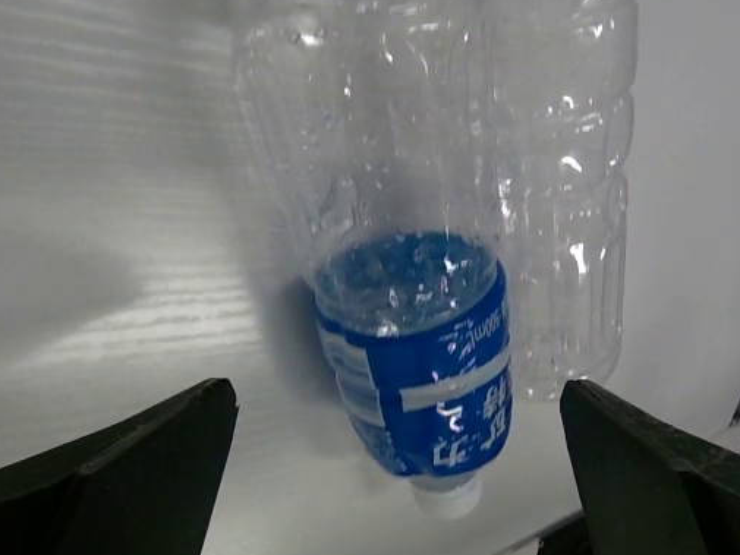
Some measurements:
Query: After a horizontal mirror of the image, is the blue-labelled bottle at column 364, row 85 found to the left or right of the tall bottle at column 566, row 25?
Result: right
Query: If someone who confuses left with right were asked to point at the object on the right here, which would they point at, the tall bottle at column 566, row 25 or the blue-labelled bottle at column 364, row 85?
Result: the blue-labelled bottle
